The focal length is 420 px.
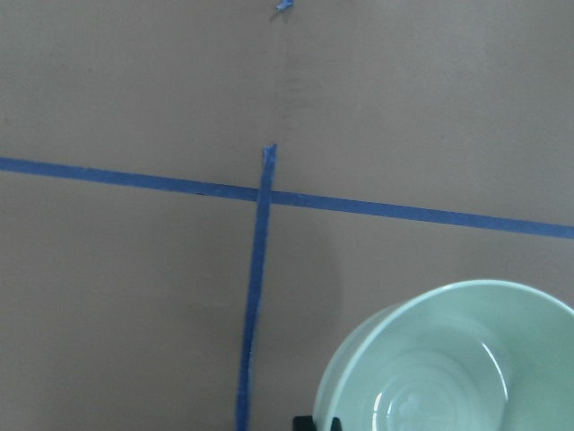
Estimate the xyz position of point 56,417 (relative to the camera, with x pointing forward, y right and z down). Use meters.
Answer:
(0.272, -0.152, 0.131)

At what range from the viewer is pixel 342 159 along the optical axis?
1.048ft

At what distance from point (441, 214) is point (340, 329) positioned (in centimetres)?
11.5

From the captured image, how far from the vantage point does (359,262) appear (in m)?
0.304

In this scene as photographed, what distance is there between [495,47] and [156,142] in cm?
28.7

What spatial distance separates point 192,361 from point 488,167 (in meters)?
0.263

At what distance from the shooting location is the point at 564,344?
0.192 meters

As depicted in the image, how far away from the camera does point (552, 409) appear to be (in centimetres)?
20.0

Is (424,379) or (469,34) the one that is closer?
(424,379)

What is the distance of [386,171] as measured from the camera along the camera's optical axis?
0.320m

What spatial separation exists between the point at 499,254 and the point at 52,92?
35.8cm

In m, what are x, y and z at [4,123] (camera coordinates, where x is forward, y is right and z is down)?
(0.309, -0.211, -0.070)

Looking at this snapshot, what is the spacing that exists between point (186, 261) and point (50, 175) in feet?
0.389

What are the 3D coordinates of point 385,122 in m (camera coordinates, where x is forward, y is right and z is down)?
(0.328, 0.077, -0.075)

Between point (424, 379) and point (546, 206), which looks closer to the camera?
point (424, 379)

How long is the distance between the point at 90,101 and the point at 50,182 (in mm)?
68

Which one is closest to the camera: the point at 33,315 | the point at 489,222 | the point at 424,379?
the point at 424,379

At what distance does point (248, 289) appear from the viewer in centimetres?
29.6

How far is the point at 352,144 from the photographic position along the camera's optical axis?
32.2 centimetres

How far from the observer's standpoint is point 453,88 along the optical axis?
0.337 meters

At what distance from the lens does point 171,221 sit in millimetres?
302

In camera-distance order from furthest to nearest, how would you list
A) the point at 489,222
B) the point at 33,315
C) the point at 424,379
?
the point at 489,222, the point at 33,315, the point at 424,379

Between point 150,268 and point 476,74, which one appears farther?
point 476,74
